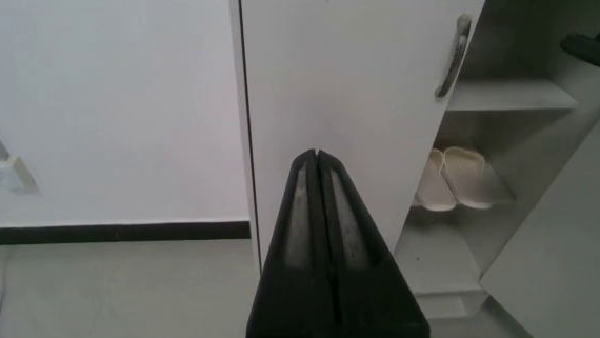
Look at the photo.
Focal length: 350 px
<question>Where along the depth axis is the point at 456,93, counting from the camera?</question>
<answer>56.1cm</answer>
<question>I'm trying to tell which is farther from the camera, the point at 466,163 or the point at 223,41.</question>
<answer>The point at 466,163</answer>
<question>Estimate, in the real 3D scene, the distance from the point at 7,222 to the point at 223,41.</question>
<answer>81.8cm</answer>
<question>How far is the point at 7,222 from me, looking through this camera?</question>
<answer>92.1cm</answer>
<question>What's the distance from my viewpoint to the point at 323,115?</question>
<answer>42.7cm</answer>
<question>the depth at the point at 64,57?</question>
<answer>64.4cm</answer>
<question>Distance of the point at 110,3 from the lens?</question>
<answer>59.3cm</answer>
